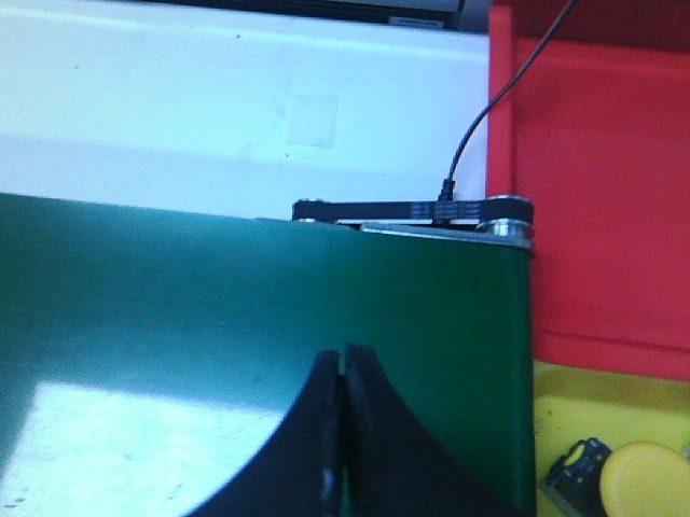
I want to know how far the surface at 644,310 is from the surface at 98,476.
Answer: About 28.4 centimetres, straight-line.
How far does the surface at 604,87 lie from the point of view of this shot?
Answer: Looks like 36.0 centimetres.
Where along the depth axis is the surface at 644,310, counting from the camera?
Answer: Close to 30.0 centimetres.
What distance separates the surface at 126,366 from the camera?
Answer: It's roughly 22.0 centimetres from the lens.
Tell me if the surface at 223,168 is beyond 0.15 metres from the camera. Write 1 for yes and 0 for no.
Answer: 1
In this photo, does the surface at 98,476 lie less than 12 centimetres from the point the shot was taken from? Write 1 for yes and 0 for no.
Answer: 0
